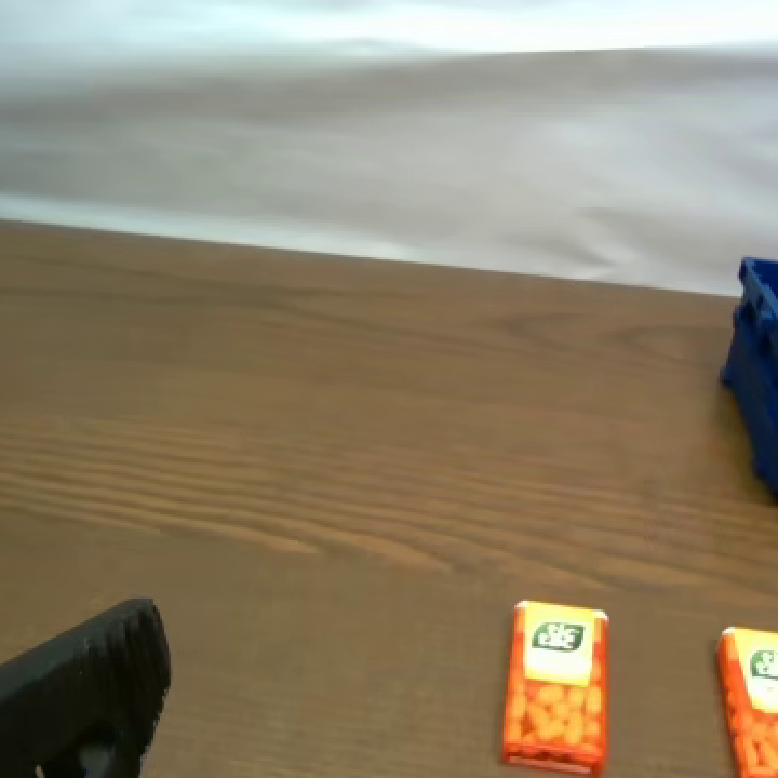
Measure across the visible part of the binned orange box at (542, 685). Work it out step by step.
Actual size ~ 3.7 cm
Endpoints: (507, 682), (606, 692)
Apparent size = sqrt((606 - 507)**2 + (692 - 682)**2) = 100 px
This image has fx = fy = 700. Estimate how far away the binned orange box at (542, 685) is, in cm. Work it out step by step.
Depth = focal length * actual size / apparent size = 700 * 3.7 / 100 = 25.9 cm
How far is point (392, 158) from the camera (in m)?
0.564
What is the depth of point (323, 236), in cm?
60.8
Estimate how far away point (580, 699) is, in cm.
25.7
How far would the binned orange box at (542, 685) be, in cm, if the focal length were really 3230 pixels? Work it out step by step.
Depth = focal length * actual size / apparent size = 3230 * 3.7 / 100 = 119.5 cm
